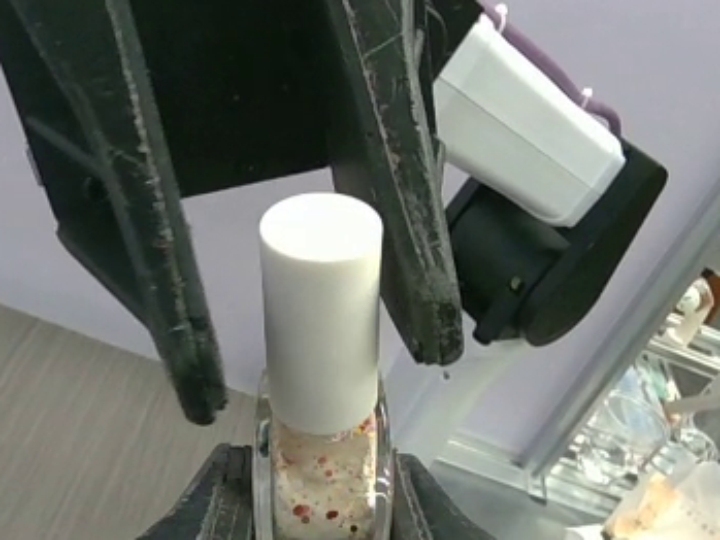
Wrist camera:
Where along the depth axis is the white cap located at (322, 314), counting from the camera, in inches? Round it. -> 4 in.
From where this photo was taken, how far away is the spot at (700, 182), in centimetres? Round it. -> 78 cm.
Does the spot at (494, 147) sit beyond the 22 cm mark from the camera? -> Yes.
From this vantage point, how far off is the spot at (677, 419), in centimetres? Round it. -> 104 cm.
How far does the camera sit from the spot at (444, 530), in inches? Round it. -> 4 in.
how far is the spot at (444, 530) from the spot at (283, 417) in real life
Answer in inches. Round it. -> 1 in.
